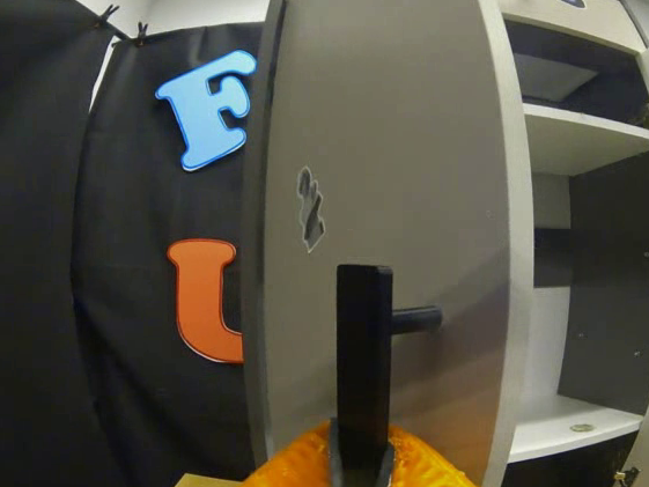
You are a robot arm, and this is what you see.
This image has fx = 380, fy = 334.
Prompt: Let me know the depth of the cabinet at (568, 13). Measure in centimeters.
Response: I'd say 30.6 centimeters.

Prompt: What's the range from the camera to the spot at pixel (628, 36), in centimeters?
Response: 29.6 centimeters from the camera.

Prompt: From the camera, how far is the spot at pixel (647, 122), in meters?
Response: Around 0.312 meters.

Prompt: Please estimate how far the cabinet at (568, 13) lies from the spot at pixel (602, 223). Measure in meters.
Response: I'd say 0.357 meters.

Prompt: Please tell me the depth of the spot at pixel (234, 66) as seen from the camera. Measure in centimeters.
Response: Roughly 77.8 centimeters.

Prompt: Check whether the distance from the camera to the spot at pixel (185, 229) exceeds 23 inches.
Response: yes

